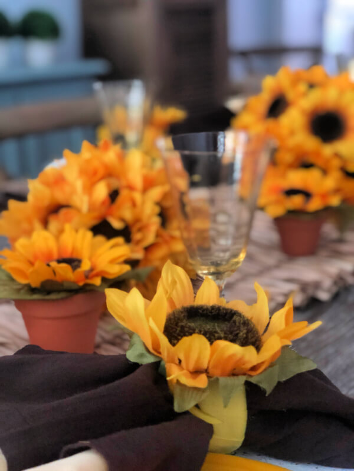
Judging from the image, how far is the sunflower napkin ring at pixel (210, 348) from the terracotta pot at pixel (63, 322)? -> About 183mm.
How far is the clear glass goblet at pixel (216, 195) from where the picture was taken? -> About 646mm.
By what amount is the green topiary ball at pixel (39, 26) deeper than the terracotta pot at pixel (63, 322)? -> About 1894mm.
